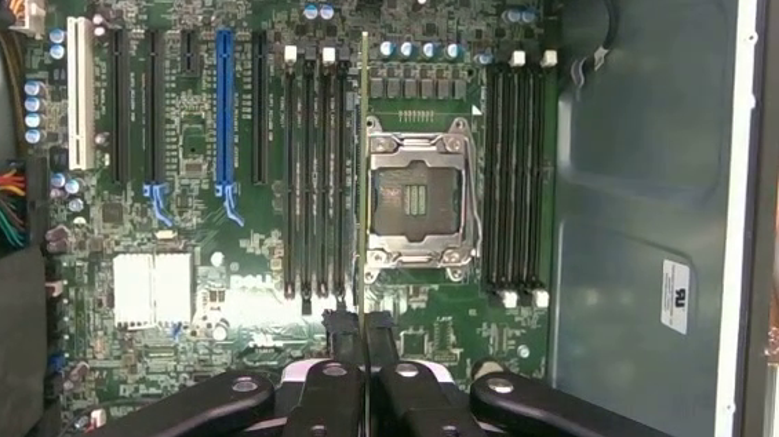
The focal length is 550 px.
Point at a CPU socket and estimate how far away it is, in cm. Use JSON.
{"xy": [425, 226], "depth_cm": 33.8}
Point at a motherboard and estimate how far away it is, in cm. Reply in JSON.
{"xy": [280, 144], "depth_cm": 33.0}
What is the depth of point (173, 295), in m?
0.323
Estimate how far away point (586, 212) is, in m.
0.315
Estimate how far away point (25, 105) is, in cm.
30.7
